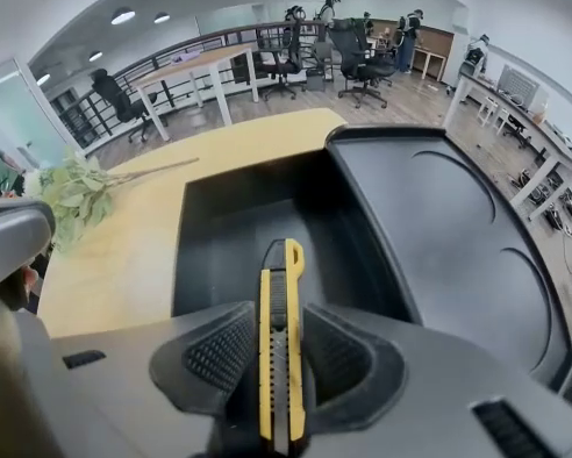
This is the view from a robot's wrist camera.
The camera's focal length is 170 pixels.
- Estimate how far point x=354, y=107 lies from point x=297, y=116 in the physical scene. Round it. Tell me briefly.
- The Euclidean distance from point x=297, y=116 to point x=354, y=107 measures 2.1 m.
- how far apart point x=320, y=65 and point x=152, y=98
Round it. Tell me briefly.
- As the crow flies, point x=320, y=65 to point x=152, y=98 is 2.4 m.
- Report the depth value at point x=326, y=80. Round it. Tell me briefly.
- The camera is separated from point x=326, y=80 by 2.3 m.
